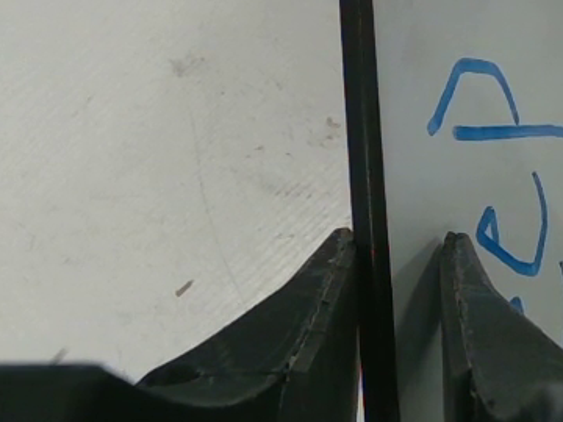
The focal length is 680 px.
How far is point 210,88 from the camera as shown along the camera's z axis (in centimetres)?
41.0

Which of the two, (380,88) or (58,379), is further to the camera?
(380,88)

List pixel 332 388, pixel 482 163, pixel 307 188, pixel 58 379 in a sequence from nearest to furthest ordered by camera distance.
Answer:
1. pixel 58 379
2. pixel 332 388
3. pixel 482 163
4. pixel 307 188

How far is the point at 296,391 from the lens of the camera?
0.221 feet

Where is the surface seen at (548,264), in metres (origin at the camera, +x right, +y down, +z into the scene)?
(0.076, 0.016, 0.184)

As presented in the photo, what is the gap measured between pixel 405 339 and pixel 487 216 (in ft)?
0.155

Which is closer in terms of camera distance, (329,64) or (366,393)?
(366,393)

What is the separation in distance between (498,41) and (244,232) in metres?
0.248

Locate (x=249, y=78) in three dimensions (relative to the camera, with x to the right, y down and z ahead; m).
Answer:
(-0.017, -0.078, 0.405)

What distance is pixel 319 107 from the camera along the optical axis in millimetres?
396

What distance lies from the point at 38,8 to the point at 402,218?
0.361m

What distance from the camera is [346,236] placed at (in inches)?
5.31

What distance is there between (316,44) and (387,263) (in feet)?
0.939

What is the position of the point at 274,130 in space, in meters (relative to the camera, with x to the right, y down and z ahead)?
(-0.002, -0.047, 0.401)

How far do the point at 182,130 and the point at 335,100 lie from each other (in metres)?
0.091

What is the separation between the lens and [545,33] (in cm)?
19.3

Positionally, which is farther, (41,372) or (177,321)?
(177,321)

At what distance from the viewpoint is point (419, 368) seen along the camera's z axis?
134 mm

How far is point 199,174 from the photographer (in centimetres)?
40.9

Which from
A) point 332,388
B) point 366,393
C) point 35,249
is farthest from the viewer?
point 35,249

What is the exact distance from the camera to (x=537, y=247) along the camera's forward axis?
18.0cm

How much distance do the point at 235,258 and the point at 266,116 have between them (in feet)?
0.275

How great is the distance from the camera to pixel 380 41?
0.455ft
